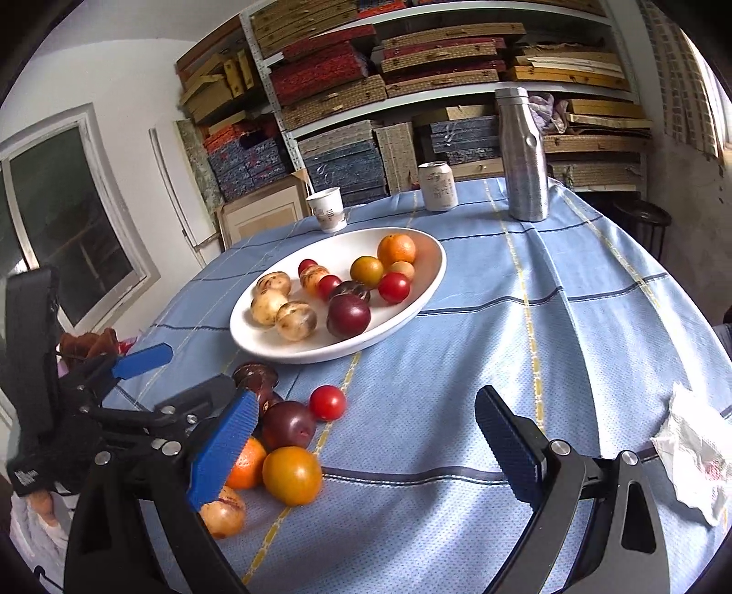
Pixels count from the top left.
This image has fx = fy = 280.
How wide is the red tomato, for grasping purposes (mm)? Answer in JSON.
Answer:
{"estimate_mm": 28}
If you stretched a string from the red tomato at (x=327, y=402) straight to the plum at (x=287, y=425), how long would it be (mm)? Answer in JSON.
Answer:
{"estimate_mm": 34}
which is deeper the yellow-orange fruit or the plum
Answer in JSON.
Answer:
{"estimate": "plum"}
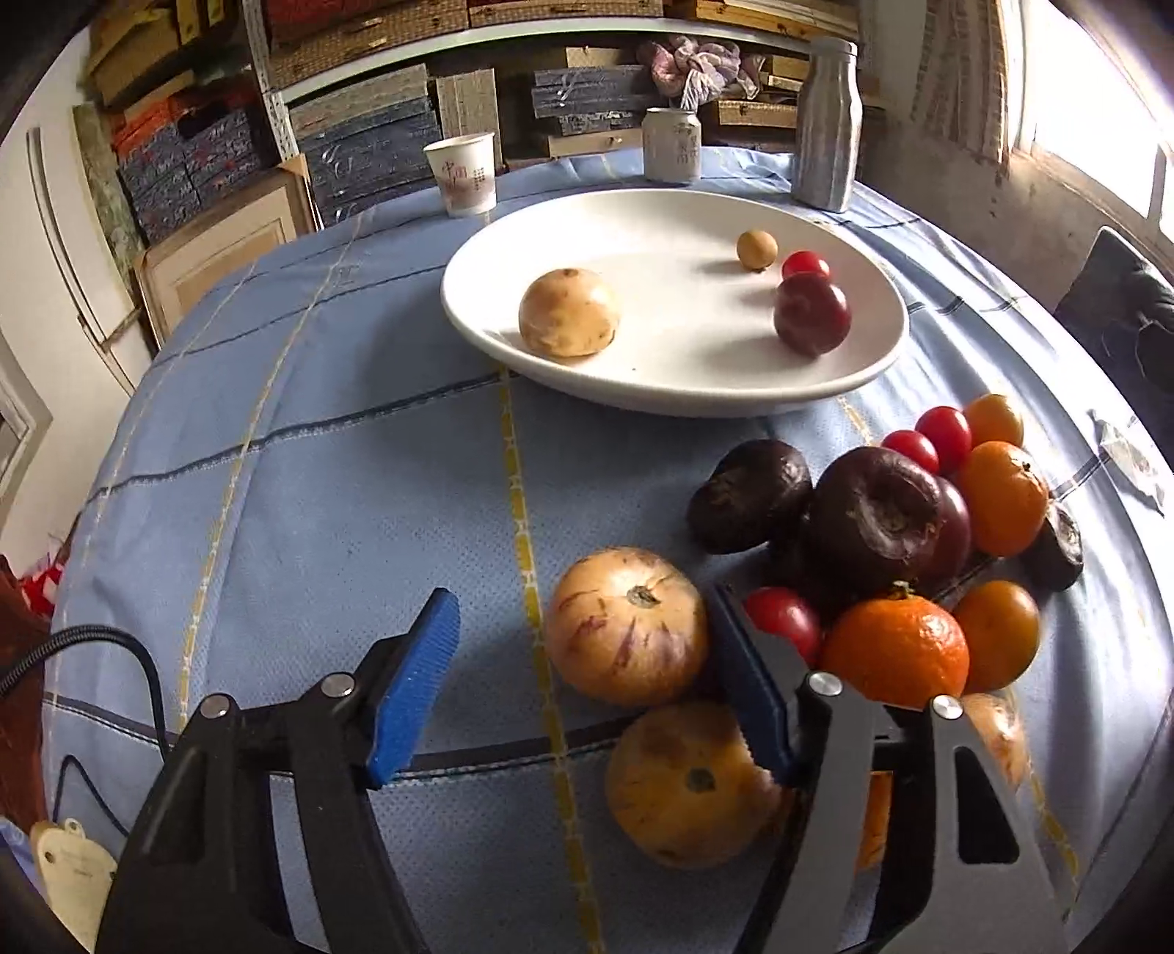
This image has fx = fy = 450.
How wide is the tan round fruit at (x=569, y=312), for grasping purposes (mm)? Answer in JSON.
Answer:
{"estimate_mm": 43}
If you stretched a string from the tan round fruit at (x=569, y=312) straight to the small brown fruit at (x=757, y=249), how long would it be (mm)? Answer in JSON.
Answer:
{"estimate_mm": 153}
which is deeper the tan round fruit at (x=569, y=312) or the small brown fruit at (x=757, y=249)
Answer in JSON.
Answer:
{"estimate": "small brown fruit"}
